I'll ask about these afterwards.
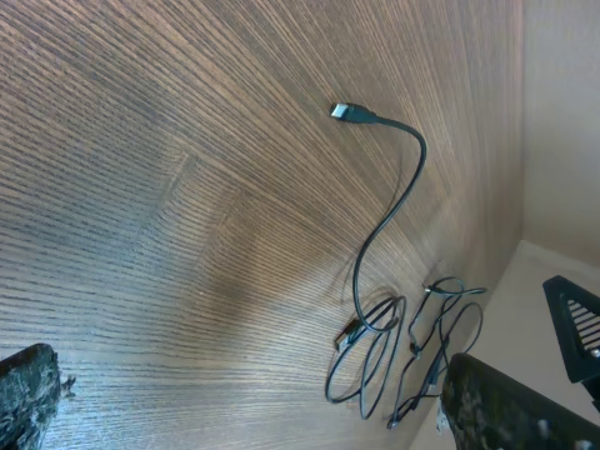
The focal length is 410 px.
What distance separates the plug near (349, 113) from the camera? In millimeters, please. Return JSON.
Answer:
{"estimate_mm": 223}
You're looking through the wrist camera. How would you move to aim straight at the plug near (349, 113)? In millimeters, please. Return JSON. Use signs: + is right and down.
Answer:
{"right_mm": 51, "down_mm": -30}
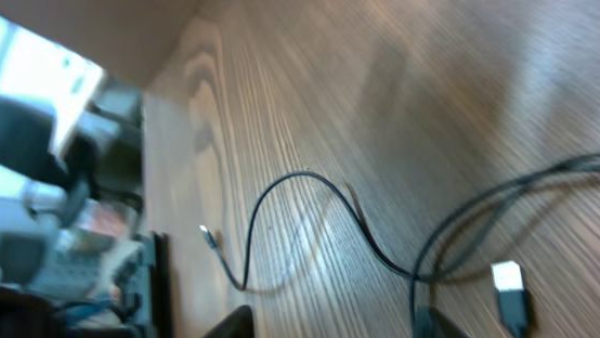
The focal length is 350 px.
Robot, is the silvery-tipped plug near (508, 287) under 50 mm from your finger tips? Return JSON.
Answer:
{"estimate": false}
